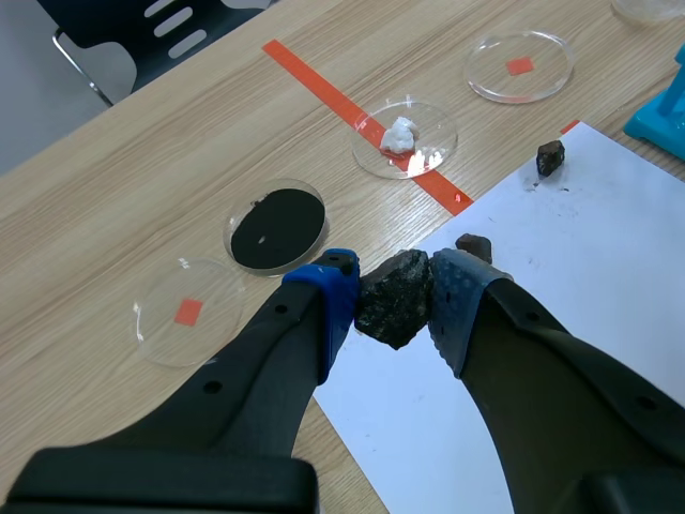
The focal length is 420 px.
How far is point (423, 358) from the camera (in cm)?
27.2
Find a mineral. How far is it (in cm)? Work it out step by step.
Pixel: (393, 300)
Endpoints: (360, 293), (430, 302)
Size in the image = √((430 − 360)² + (302 − 293)²) = 71 px
Real size ≈ 2.2 cm
Depth = focal length × real size ÷ size in the image = 420 × 2.2 ÷ 71 = 13.0 cm
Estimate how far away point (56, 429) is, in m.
0.301
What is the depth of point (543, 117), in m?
0.345
